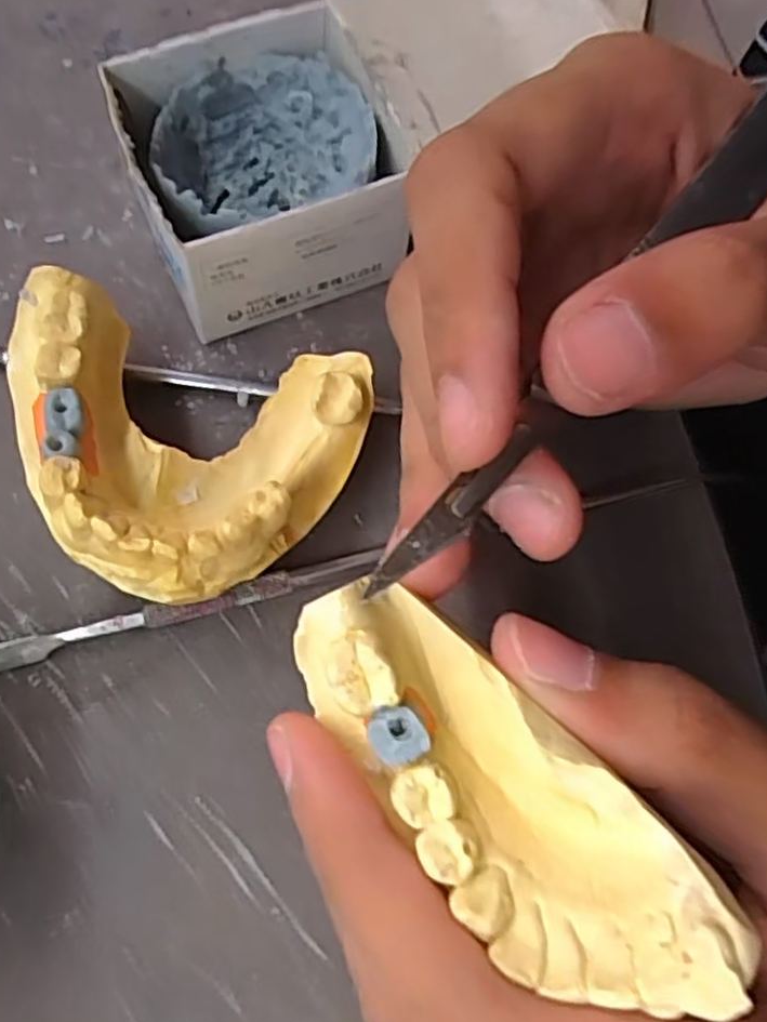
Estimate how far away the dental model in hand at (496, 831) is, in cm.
10.0
